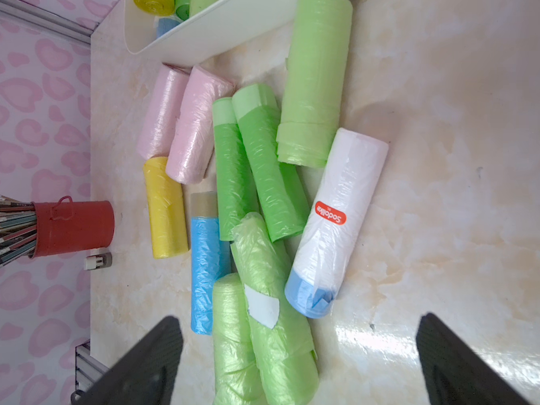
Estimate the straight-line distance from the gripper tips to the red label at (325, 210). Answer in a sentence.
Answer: The distance separating the red label at (325, 210) from the fingertips is 124 mm.
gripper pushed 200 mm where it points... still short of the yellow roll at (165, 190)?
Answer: Yes
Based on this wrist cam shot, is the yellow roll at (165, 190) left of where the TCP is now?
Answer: Yes
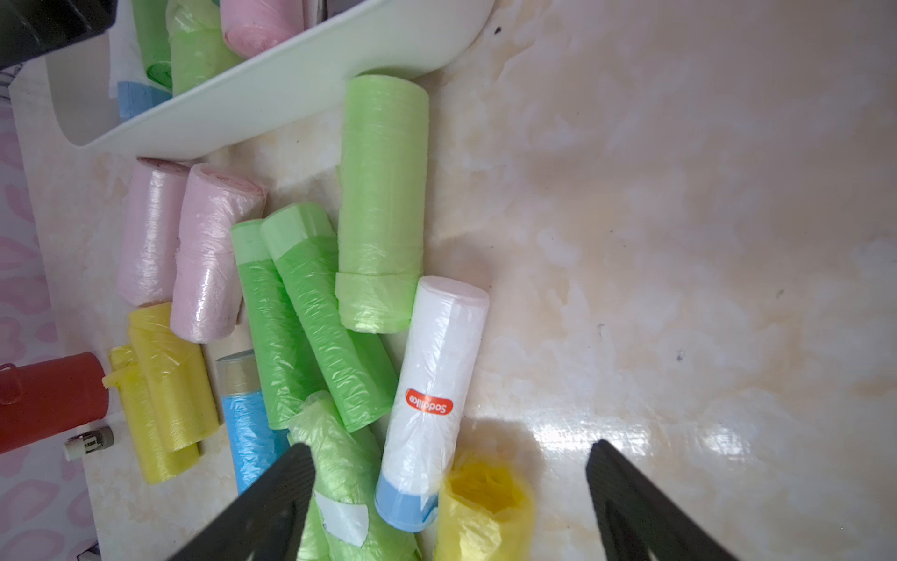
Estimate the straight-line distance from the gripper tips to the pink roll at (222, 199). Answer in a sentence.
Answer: The distance separating the pink roll at (222, 199) from the fingertips is 246 mm.
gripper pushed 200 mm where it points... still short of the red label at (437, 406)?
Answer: No
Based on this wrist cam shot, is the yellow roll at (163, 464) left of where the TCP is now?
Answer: Yes
